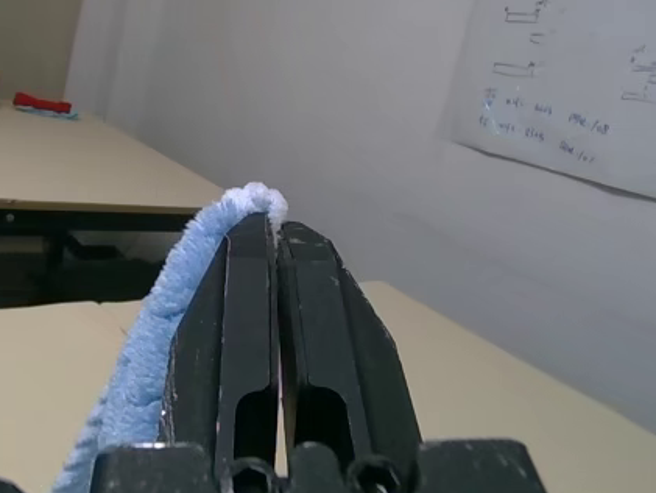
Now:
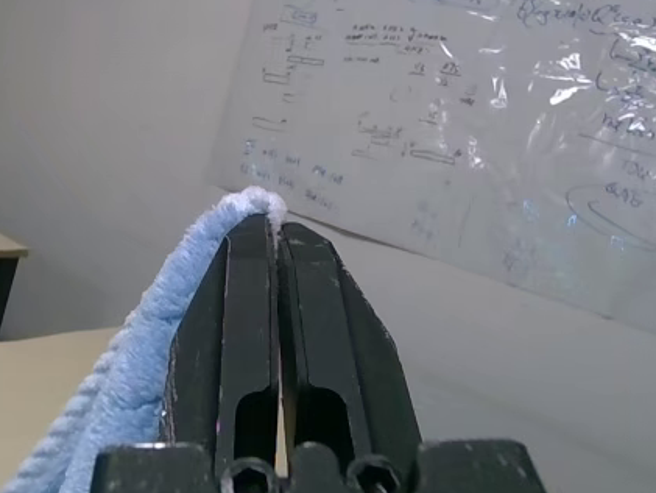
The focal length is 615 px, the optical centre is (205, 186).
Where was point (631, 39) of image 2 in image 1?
out of view
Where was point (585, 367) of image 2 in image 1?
out of view
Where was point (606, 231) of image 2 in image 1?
out of view
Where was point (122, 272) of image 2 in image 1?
[348, 232]
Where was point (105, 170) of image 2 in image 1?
[329, 129]
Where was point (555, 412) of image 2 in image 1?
out of view
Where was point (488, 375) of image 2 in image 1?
out of view
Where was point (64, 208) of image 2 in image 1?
[289, 168]
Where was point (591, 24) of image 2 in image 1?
out of view
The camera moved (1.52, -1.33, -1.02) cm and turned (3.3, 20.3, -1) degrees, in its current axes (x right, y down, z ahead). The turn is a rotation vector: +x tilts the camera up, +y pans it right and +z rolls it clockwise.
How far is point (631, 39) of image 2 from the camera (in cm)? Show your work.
In image 1: out of view, so can't triangulate
Depth ≈ 113.4 cm
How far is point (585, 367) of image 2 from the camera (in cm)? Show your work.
In image 1: out of view, so can't triangulate
Depth ≈ 111.7 cm
